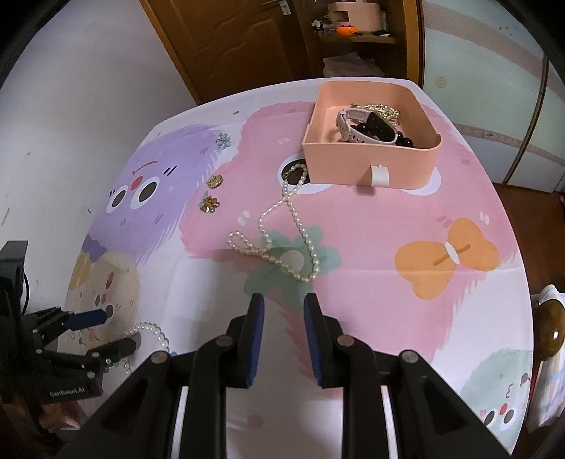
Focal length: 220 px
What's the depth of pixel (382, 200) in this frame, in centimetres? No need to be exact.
roughly 18 centimetres
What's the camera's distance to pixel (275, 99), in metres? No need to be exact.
roughly 0.33 metres
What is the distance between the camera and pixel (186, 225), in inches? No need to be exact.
roughly 9 inches
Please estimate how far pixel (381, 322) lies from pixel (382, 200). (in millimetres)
roughly 109 millimetres
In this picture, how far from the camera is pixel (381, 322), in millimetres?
roughly 133 millimetres
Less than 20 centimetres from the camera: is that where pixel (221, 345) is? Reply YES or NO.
YES
